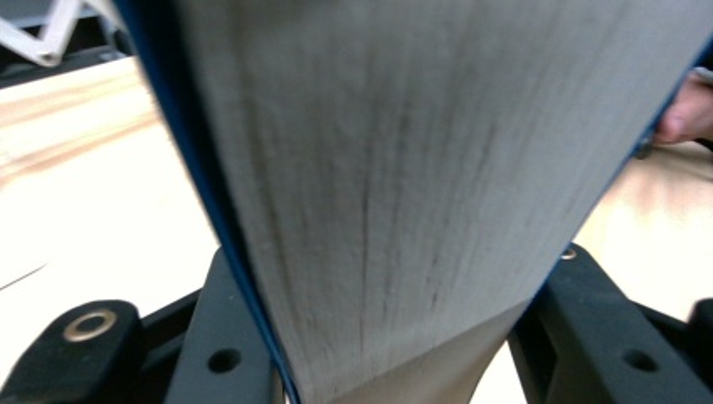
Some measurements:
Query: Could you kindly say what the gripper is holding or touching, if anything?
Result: A thick book with blue covers
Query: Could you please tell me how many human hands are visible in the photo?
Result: There is one hand visible, partly in view at the right edge.
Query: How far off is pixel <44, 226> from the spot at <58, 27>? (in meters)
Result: 0.159 metres
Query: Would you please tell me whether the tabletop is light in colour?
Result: Yes, the tabletop is a light, pale wood colour.
